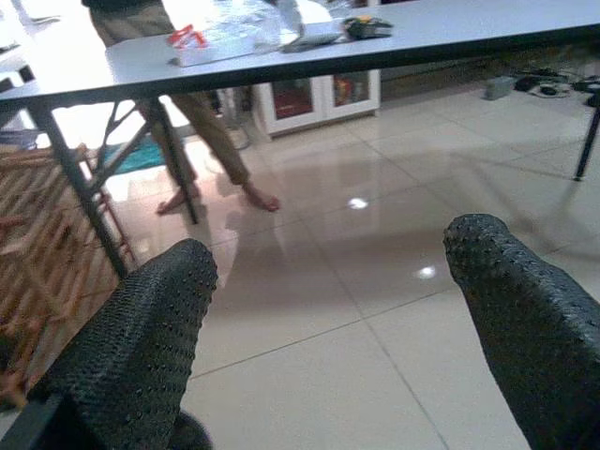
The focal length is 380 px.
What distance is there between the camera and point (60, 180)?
99.1 centimetres

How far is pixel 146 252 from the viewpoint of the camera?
57.25 inches

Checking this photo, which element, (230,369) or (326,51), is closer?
(326,51)

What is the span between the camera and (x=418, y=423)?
2.746 ft

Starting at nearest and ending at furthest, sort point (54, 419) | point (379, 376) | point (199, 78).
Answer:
1. point (54, 419)
2. point (199, 78)
3. point (379, 376)

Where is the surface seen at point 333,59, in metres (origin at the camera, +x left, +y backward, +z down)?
(-0.049, -0.646, -0.279)

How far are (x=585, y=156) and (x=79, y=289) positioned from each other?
171.3cm

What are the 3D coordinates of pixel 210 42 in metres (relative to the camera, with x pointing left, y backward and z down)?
(0.172, -0.703, -0.335)

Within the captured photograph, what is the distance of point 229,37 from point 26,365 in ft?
3.197

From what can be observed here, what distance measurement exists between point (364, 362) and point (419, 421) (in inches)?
7.27

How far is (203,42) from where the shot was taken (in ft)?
2.296

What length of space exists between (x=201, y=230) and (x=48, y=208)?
0.686m

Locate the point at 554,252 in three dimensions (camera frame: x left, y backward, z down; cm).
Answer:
(-77.9, -119.3, 8.6)

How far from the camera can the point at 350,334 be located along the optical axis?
41.11 inches

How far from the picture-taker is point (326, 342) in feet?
3.382

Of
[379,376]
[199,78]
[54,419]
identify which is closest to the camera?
[54,419]

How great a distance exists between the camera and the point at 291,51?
2.345 feet

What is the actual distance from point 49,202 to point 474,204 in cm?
135.2

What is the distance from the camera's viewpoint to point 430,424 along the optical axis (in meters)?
0.832

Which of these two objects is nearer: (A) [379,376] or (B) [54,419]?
(B) [54,419]

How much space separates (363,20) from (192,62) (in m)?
0.329

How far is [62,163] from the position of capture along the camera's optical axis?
0.795m
